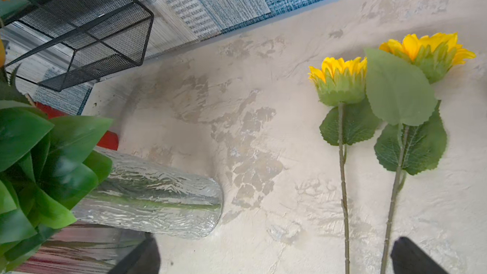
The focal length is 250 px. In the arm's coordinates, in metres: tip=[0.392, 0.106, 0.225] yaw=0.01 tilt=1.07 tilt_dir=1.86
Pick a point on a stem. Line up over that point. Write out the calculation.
Stem: at (398, 183)
Spot straight below the gripper: (368, 269)
Error right in the picture ≈ 0.047 m
Error up in the picture ≈ 0.076 m
Picture right, in the arm's axes = (cos(yaw), sin(yaw)) = (cos(0.01), sin(0.01)) = (1.000, 0.010)
Picture up, in the arm's axes = (-sin(yaw), cos(yaw)) = (-0.010, 1.000)
Move = error right · picture right + error up · picture up = 0.047 · (1.000, 0.010) + 0.076 · (-0.010, 1.000) = (0.046, 0.076) m
New position = tip + move = (0.392, 0.106) + (0.046, 0.076) = (0.438, 0.182) m
Length of the move = √(0.046² + 0.076²) = 0.089 m
Already lined up (within 0.02 m)? 0.089 ≥ 0.02, so no
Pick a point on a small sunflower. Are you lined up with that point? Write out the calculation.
Small sunflower: at (339, 80)
Spot straight below the gripper: (368, 269)
Error right in the picture ≈ 0.009 m (as if seen from straight overhead; perspective puts the point's pixel left of the landing spot)
Error up in the picture ≈ 0.179 m
Picture right, in the arm's axes = (cos(yaw), sin(yaw)) = (cos(0.01), sin(0.01)) = (1.000, 0.010)
Picture up, in the arm's axes = (-sin(yaw), cos(yaw)) = (-0.010, 1.000)
Move = error right · picture right + error up · picture up = 0.009 · (1.000, 0.010) + 0.179 · (-0.010, 1.000) = (0.007, 0.179) m
New position = tip + move = (0.392, 0.106) + (0.007, 0.179) = (0.399, 0.285) m
Length of the move = √(0.007² + 0.179²) = 0.179 m
Lined up (within 0.02 m)? 0.179 ≥ 0.02, so no
